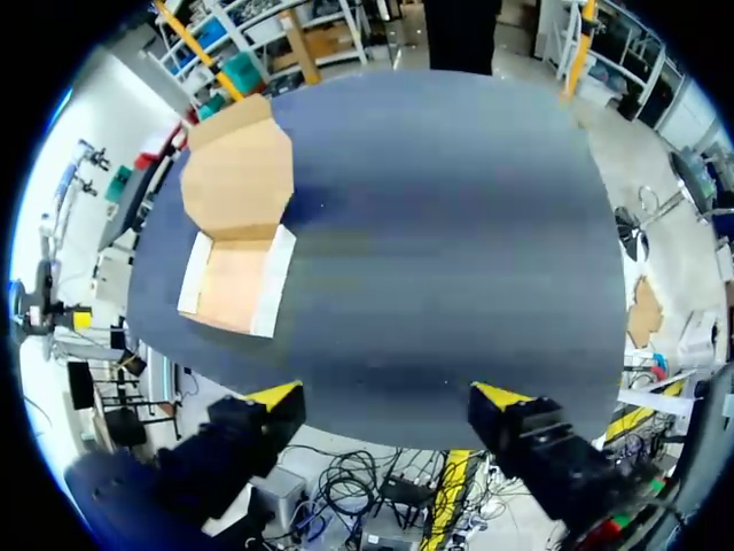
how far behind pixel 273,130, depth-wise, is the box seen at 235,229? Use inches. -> About 3.7 inches
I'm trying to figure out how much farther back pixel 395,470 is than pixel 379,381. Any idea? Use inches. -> About 21.2 inches
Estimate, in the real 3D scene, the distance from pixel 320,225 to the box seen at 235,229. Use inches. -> About 5.5 inches
